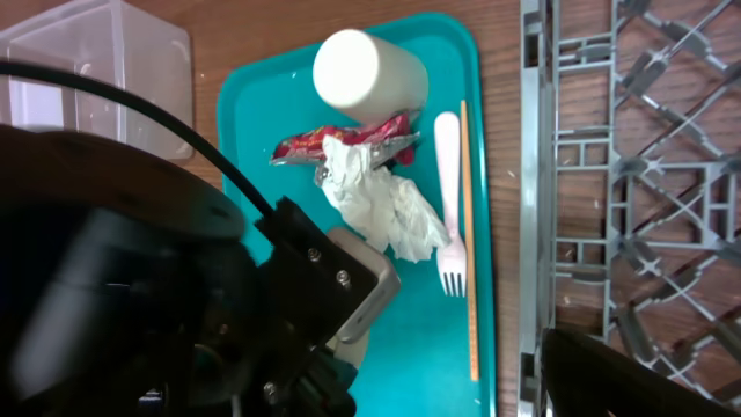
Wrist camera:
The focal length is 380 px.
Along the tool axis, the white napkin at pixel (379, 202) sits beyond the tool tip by 0.224 m.
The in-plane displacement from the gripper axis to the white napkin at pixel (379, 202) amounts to 0.008 m right and 0.059 m down.
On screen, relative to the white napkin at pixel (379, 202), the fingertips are lower.
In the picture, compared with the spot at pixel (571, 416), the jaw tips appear higher.
